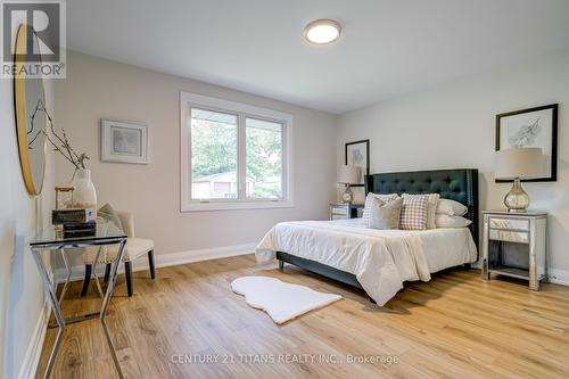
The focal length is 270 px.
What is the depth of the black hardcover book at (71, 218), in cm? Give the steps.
Endpoints: (51, 217), (96, 215)
Physical span ≈ 23.9 cm
Span in pixels = sqrt((96 - 51)^2 + (217 - 215)^2) = 45 px
Depth = focal length * physical span / span in pixels = 270 * 23.9 / 45 = 143.4 cm
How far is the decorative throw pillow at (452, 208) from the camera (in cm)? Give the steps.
Endpoints: (437, 205), (468, 210)
Physical span ≈ 37.0 cm
Span in pixels = sqrt((468 - 437)^2 + (210 - 205)^2) = 31 px
Depth = focal length * physical span / span in pixels = 270 * 37.0 / 31 = 322.3 cm
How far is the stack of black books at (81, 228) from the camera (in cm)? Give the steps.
Endpoints: (62, 230), (96, 228)
Physical span ≈ 17.1 cm
Span in pixels = sqrt((96 - 62)^2 + (230 - 228)^2) = 34 px
Depth = focal length * physical span / span in pixels = 270 * 17.1 / 34 = 135.8 cm
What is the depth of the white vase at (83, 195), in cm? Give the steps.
Endpoints: (79, 169), (94, 216)
Physical span ≈ 33.3 cm
Span in pixels = sqrt((94 - 79)^2 + (216 - 169)^2) = 49 px
Depth = focal length * physical span / span in pixels = 270 * 33.3 / 49 = 183.5 cm
